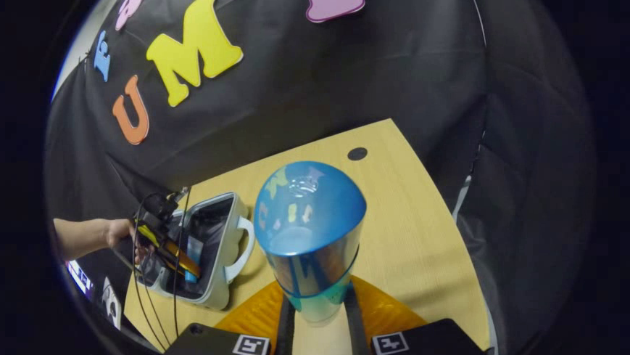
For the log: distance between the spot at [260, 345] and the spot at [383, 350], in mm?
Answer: 46
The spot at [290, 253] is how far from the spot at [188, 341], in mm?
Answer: 65
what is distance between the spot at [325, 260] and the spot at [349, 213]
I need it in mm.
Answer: 18
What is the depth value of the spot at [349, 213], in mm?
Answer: 72
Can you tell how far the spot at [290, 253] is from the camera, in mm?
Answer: 65
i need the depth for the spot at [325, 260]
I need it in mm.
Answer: 70
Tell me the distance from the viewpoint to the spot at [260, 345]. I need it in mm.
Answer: 66
